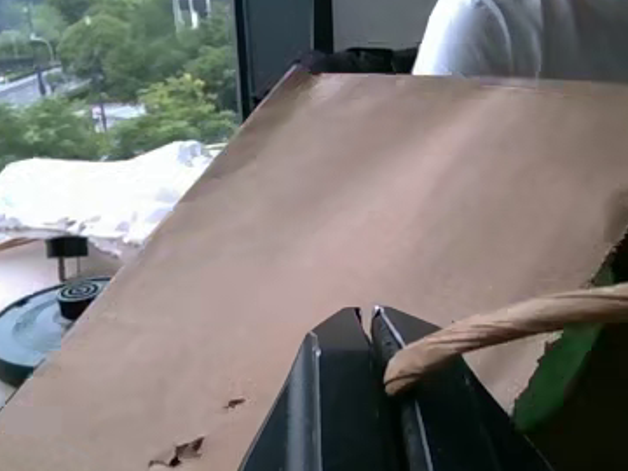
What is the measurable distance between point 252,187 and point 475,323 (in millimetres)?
150

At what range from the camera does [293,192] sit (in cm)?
20.4

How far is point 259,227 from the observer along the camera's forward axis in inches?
7.79

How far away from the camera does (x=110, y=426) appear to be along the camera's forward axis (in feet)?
0.51

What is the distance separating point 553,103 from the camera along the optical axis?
17.7cm

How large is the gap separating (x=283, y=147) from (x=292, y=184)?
0.075ft

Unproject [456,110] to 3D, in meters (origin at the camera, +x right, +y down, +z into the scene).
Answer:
(0.040, -0.034, 0.195)

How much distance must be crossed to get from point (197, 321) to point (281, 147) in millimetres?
77

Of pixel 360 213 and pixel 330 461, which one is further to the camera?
pixel 360 213

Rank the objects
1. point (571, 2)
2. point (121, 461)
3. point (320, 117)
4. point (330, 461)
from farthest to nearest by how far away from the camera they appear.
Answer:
point (571, 2) → point (320, 117) → point (121, 461) → point (330, 461)

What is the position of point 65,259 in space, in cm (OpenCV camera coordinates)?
(-21.1, 2.1, 58.0)

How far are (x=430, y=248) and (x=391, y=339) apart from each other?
8.2cm

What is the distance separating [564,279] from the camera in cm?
13.2

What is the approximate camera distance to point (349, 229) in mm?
177

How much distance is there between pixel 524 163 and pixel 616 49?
80.9 centimetres

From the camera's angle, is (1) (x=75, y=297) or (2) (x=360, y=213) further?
(1) (x=75, y=297)

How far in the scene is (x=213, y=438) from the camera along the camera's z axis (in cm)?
13.7

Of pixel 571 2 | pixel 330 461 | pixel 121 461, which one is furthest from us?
pixel 571 2

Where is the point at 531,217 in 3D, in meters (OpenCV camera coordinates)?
(0.047, -0.004, 0.149)

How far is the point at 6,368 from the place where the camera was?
1.417 ft

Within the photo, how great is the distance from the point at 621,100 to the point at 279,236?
0.09 m

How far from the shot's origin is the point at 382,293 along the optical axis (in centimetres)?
15.2

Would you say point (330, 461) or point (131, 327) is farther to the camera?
point (131, 327)
